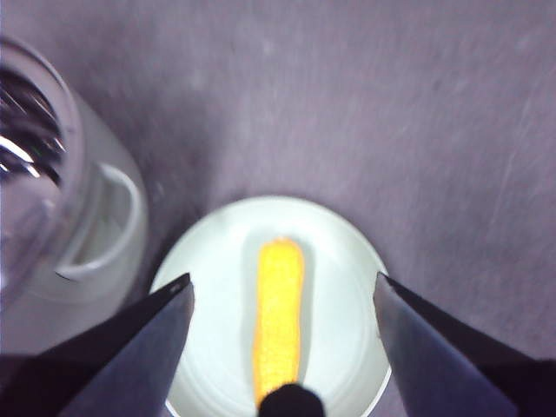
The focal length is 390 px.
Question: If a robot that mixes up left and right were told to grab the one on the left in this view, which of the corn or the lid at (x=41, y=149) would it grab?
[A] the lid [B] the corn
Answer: B

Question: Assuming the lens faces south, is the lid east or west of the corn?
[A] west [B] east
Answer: B

